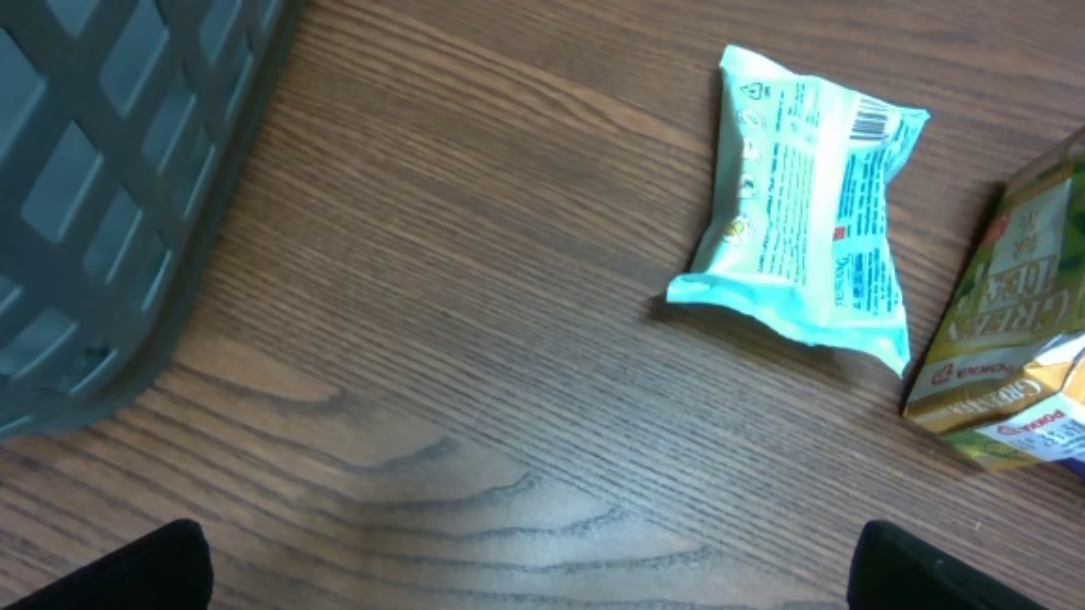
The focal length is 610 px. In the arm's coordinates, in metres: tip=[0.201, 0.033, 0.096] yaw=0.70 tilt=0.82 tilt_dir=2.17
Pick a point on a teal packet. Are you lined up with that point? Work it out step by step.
Teal packet: at (792, 264)
Spot straight below the gripper: (478, 563)
Error right in the picture ≈ 0.103 m
Error up in the picture ≈ 0.099 m
Picture right, in the arm's axes = (cos(yaw), sin(yaw)) = (cos(0.70), sin(0.70)) = (0.765, 0.644)
Picture up, in the arm's axes = (-sin(yaw), cos(yaw)) = (-0.644, 0.765)
Move = error right * picture right + error up * picture up = 0.103 * (0.765, 0.644) + 0.099 * (-0.644, 0.765) = (0.015, 0.142) m
Goal = tip + move = (0.201, 0.033) + (0.015, 0.142) = (0.216, 0.175) m
Distance to move = sqrt(0.015^2 + 0.142^2) = 0.143 m
Lined up (within 0.02 m)? 0.143 >= 0.02, so no
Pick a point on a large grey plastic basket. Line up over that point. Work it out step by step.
Large grey plastic basket: at (93, 96)
Spot straight below the gripper: (478, 563)
Error right in the picture ≈ -0.087 m
Error up in the picture ≈ 0.086 m
Picture right, in the arm's axes = (cos(yaw), sin(yaw)) = (cos(0.70), sin(0.70)) = (0.765, 0.644)
Picture up, in the arm's axes = (-sin(yaw), cos(yaw)) = (-0.644, 0.765)
Move = error right * picture right + error up * picture up = -0.087 * (0.765, 0.644) + 0.086 * (-0.644, 0.765) = (-0.122, 0.010) m
Goal = tip + move = (0.201, 0.033) + (-0.122, 0.010) = (0.079, 0.043) m
Distance to move = sqrt((-0.122)^2 + 0.010^2) = 0.122 m
Already lined up (within 0.02 m)? 0.122 >= 0.02, so no
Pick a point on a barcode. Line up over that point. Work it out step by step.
Barcode: at (871, 119)
Spot straight below the gripper: (478, 563)
Error right in the picture ≈ 0.147 m
Error up in the picture ≈ 0.167 m
Picture right, in the arm's axes = (cos(yaw), sin(yaw)) = (cos(0.70), sin(0.70)) = (0.765, 0.644)
Picture up, in the arm's axes = (-sin(yaw), cos(yaw)) = (-0.644, 0.765)
Move = error right * picture right + error up * picture up = 0.147 * (0.765, 0.644) + 0.167 * (-0.644, 0.765) = (0.005, 0.222) m
Goal = tip + move = (0.201, 0.033) + (0.005, 0.222) = (0.206, 0.255) m
Distance to move = sqrt(0.005^2 + 0.222^2) = 0.222 m
Already lined up (within 0.02 m)? 0.222 >= 0.02, so no
